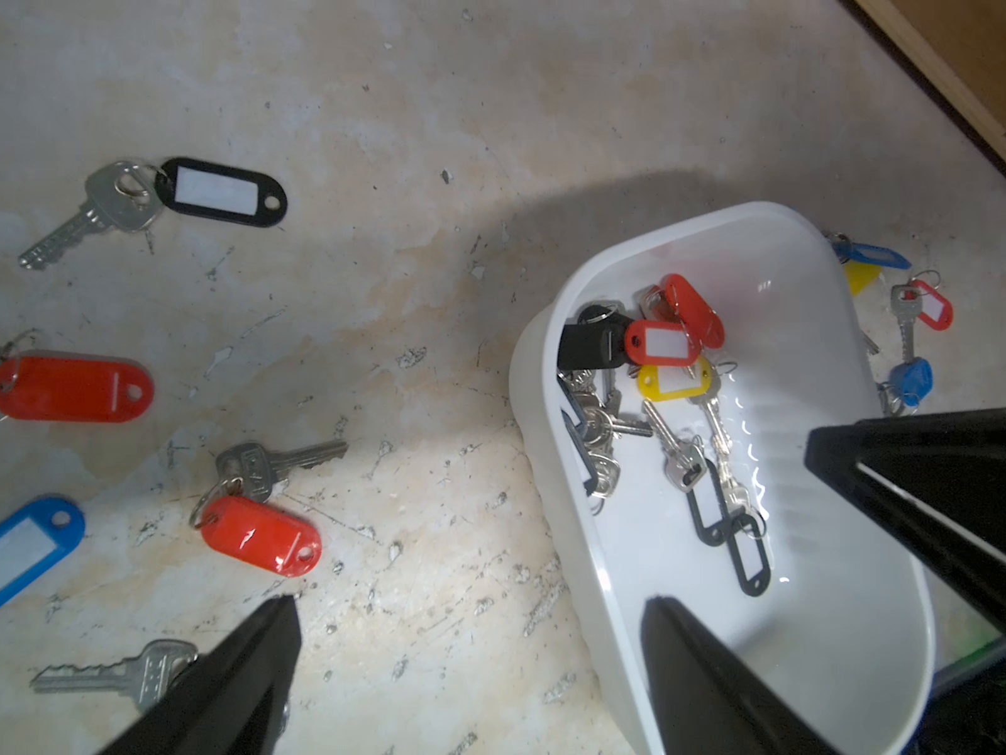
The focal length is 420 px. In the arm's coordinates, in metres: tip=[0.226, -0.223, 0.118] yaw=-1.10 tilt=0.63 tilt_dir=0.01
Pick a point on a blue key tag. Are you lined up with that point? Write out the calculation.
Blue key tag: pixel (30, 541)
Going straight down, the gripper lands at: (415, 514)
Gap right in the picture ≈ -0.140 m
Gap up in the picture ≈ 0.001 m
Picture right, in the arm's axes = (cos(yaw), sin(yaw)) = (cos(-1.10), sin(-1.10)) = (0.454, -0.891)
Picture up, in the arm's axes = (-sin(yaw), cos(yaw)) = (0.891, 0.454)
Move = gap right × picture right + gap up × picture up = -0.140 × (0.454, -0.891) + 0.001 × (0.891, 0.454) = (-0.063, 0.125) m
Goal = tip + move = (0.226, -0.223) + (-0.063, 0.125) = (0.163, -0.098) m
Distance to move = √((-0.063)² + 0.125²) = 0.140 m
Lined up (within 0.02 m)? 0.140 ≥ 0.02, so no
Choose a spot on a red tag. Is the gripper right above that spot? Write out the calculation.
Red tag: pixel (60, 389)
Going straight down, the gripper lands at: (415, 514)
Gap right in the picture ≈ -0.132 m
Gap up in the picture ≈ 0.053 m
Picture right, in the arm's axes = (cos(yaw), sin(yaw)) = (cos(-1.10), sin(-1.10)) = (0.454, -0.891)
Picture up, in the arm's axes = (-sin(yaw), cos(yaw)) = (0.891, 0.454)
Move = gap right × picture right + gap up × picture up = -0.132 × (0.454, -0.891) + 0.053 × (0.891, 0.454) = (-0.013, 0.142) m
Goal = tip + move = (0.226, -0.223) + (-0.013, 0.142) = (0.213, -0.081) m
Distance to move = √((-0.013)² + 0.142²) = 0.143 m
Lined up (within 0.02 m)? 0.143 ≥ 0.02, so no
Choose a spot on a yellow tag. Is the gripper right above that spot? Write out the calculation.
Yellow tag: pixel (663, 384)
Going straight down, the gripper lands at: (415, 514)
Gap right in the picture ≈ 0.134 m
Gap up in the picture ≈ 0.058 m
Picture right, in the arm's axes = (cos(yaw), sin(yaw)) = (cos(-1.10), sin(-1.10)) = (0.454, -0.891)
Picture up, in the arm's axes = (-sin(yaw), cos(yaw)) = (0.891, 0.454)
Move = gap right × picture right + gap up × picture up = 0.134 × (0.454, -0.891) + 0.058 × (0.891, 0.454) = (0.113, -0.093) m
Goal = tip + move = (0.226, -0.223) + (0.113, -0.093) = (0.339, -0.316) m
Distance to move = √(0.113² + (-0.093)²) = 0.146 m
Lined up (within 0.02 m)? 0.146 ≥ 0.02, so no
